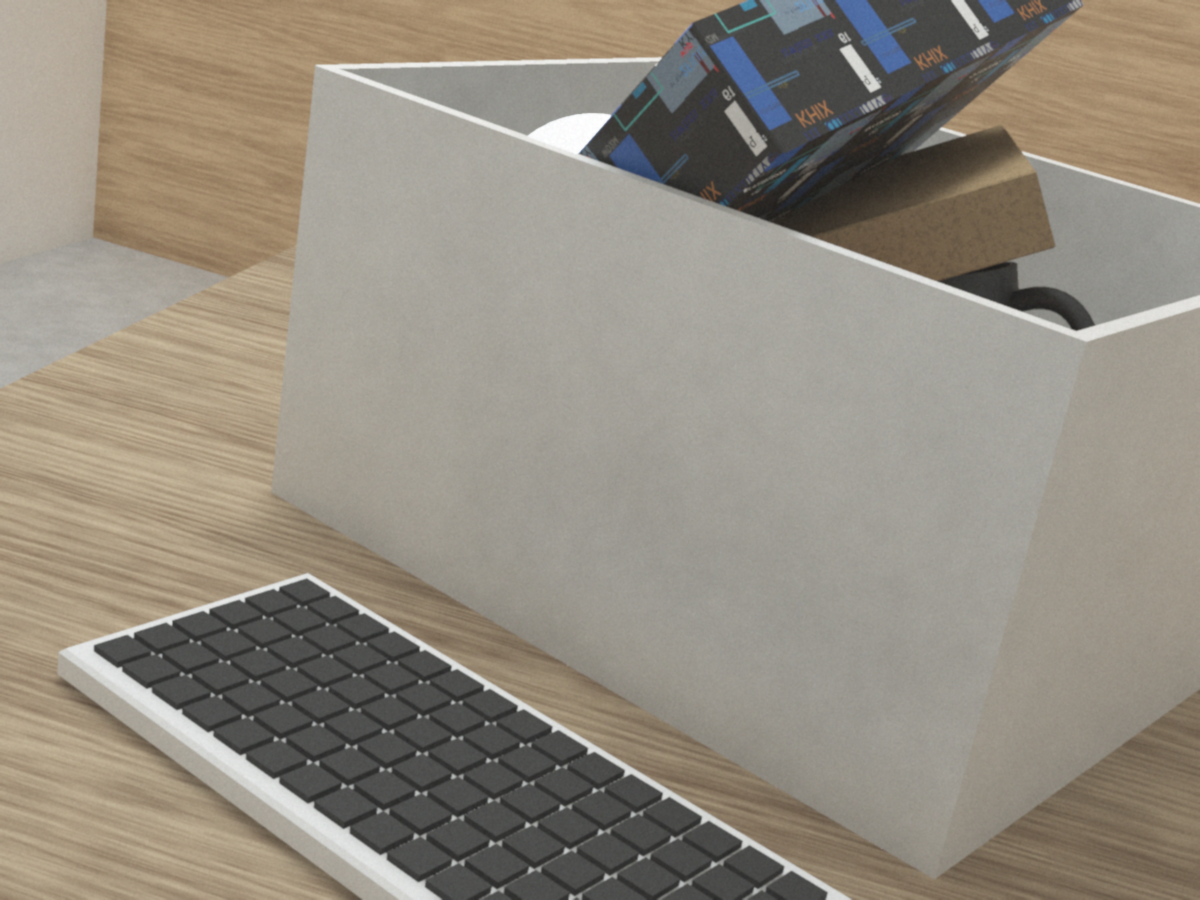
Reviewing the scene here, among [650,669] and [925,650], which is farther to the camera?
[650,669]

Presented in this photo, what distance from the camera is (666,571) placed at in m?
0.729

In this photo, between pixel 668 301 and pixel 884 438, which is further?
pixel 668 301

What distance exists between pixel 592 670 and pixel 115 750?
211 millimetres

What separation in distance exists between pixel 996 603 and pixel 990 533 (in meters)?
0.026

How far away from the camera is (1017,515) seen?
61.7 cm

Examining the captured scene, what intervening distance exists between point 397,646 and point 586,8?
118.31 inches

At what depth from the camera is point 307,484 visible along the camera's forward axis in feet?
2.866

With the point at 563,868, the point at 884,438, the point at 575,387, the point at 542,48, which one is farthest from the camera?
the point at 542,48

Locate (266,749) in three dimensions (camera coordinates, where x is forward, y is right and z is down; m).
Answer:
(0.645, -0.124, 0.111)

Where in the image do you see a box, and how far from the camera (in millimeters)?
(812, 93), 678 millimeters

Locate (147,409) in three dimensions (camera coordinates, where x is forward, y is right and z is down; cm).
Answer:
(96.8, -25.2, -2.3)

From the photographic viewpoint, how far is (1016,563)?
620mm

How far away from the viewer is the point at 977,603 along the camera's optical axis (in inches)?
24.95

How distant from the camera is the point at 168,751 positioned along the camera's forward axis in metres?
0.656

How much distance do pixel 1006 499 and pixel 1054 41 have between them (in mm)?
2833

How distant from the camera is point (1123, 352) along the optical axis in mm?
617

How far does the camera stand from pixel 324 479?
864mm
